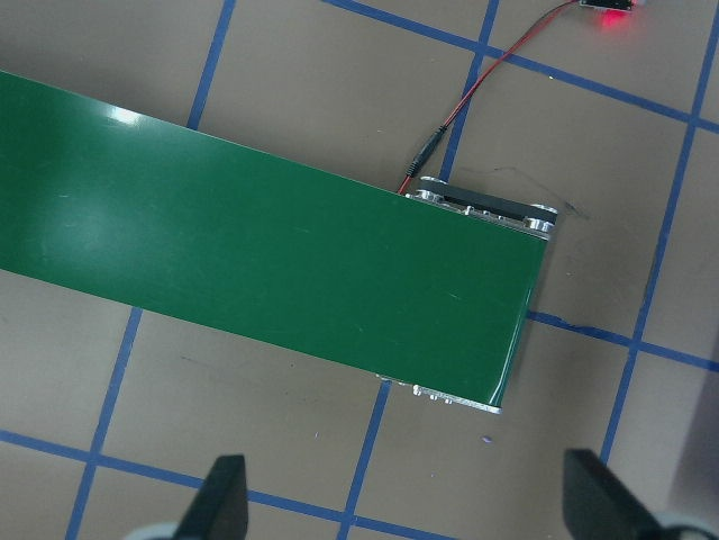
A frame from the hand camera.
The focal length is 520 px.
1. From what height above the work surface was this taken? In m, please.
roughly 0.497m
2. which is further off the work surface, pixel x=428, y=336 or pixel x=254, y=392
pixel x=428, y=336
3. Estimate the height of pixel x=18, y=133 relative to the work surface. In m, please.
roughly 0.071m
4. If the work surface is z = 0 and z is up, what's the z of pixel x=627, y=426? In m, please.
roughly 0.000m
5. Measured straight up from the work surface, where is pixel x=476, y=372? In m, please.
roughly 0.071m
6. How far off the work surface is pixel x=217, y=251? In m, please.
roughly 0.069m
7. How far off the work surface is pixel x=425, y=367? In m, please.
roughly 0.072m
